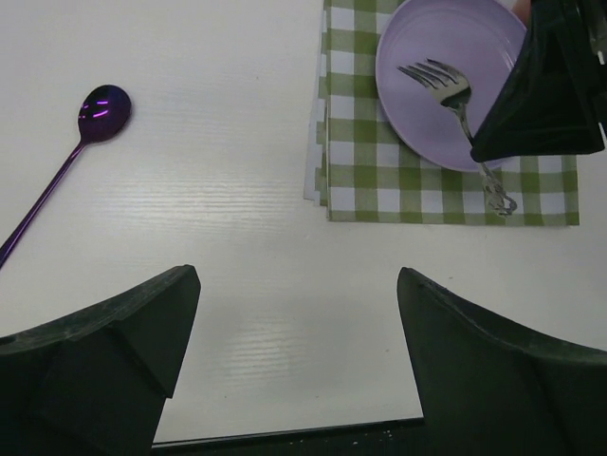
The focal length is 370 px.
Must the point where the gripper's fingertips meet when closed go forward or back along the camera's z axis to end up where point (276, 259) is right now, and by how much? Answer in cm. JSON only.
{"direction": "forward", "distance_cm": 21.4}

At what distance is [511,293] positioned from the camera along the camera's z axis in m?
0.413

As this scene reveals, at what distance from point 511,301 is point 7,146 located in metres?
0.522

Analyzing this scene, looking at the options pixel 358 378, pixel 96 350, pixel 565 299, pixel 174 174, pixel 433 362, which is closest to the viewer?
pixel 96 350

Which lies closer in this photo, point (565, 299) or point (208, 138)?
point (208, 138)

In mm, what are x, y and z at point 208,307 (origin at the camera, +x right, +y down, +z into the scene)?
(-93, 71, 348)

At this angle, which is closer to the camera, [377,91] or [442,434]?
[442,434]

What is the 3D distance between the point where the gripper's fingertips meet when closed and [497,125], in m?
0.186

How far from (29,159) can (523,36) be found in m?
0.515

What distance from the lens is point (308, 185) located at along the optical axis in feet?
1.224

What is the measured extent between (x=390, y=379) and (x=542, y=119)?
0.902 feet

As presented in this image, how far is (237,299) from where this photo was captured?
0.354 meters

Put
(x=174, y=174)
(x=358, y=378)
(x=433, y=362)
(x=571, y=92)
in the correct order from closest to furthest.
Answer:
(x=433, y=362), (x=571, y=92), (x=174, y=174), (x=358, y=378)

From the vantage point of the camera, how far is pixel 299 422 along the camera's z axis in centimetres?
35.9

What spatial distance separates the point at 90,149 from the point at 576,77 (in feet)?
1.200

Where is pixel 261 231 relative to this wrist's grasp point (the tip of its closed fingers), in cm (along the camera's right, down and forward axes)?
(-4.0, -1.7, 21.2)

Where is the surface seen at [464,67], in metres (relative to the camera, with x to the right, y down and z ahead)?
(0.175, -0.182, 0.410)

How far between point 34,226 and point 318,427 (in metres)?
0.321

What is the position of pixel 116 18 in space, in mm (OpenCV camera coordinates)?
(-179, -199, 344)

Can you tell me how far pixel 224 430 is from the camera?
1.132 ft

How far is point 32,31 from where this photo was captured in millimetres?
329

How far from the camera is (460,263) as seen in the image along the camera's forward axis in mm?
403

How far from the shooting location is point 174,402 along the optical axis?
337 millimetres

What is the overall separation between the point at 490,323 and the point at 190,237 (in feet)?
0.993

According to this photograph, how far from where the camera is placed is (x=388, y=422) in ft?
1.238

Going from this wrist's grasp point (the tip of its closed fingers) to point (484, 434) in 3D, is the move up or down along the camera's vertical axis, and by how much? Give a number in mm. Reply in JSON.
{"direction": "down", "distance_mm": 26}
